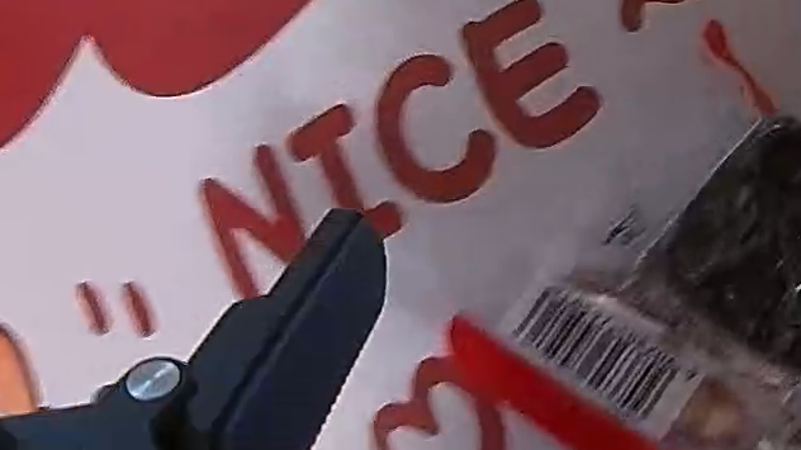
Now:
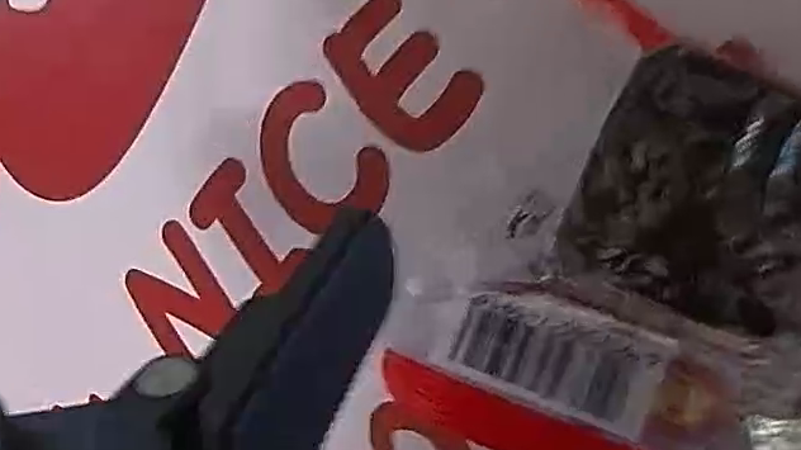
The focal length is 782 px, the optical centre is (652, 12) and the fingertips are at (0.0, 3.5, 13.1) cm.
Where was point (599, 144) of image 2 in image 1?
[707, 185]
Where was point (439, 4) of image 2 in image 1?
[576, 24]
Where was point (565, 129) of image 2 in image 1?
[676, 164]
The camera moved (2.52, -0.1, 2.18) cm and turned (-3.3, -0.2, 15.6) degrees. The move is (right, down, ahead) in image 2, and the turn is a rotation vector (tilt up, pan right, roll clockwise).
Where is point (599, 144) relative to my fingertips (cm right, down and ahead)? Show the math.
Same point in image 1: (707, 185)
Lens distortion: small
With the camera's turn undone = (707, 185) rotated by (3.3, 0.2, -15.6) degrees = (747, 118)
Parallax in x = 747 − 599 = 148 px
Pixels from centre = 747 − 652 = 95 px
Depth = (focal length × move right − pixels from centre × move ahead) / parallax = (782 × 2.52 − 95 × 2.18) / 148 = (1970.64 − 207.1) / 148 = 1763.54 / 148 = 11.9 cm
Right of the camera = (x − centre x) × depth / focal length = (599 − 652) × 11.9 / 782 = -0.8 cm
Down from the camera = (y − centre y) × depth / focal length = (144 − 12) × 11.9 / 782 = 2.0 cm
Offset = (right, down, depth) − fingertips = (-0.8, 2.0, 11.9) − (0.0, 3.5, 13.1) = (-0.8, -1.5, -1.2) cm
Would closing now pinch that exact spot? maybe
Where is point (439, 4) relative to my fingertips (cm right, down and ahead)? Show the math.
Same point in image 1: (576, 24)
Lens distortion: small
With the camera's turn undone = (576, 24) rotated by (3.3, 0.2, -15.6) degrees = (579, -1)
Parallax in x = 579 − 439 = 140 px
Pixels from centre = 579 − 652 = -73 px
Depth = (focal length × move right − pixels from centre × move ahead) / parallax = (782 × 2.52 − (-73) × 2.18) / 140 = (1970.64 − (-159.14)) / 140 = 2129.78 / 140 = 15.2 cm
Right of the camera ≈ -4.3 cm
Down from the camera ≈ -0.2 cm
Offset = (right, down, depth) − fingertips = (-4.3, -0.2, 15.2) − (0.0, 3.5, 13.1) = (-4.3, -3.7, 2.1) cm
Would closing now pinch that exact spot? no
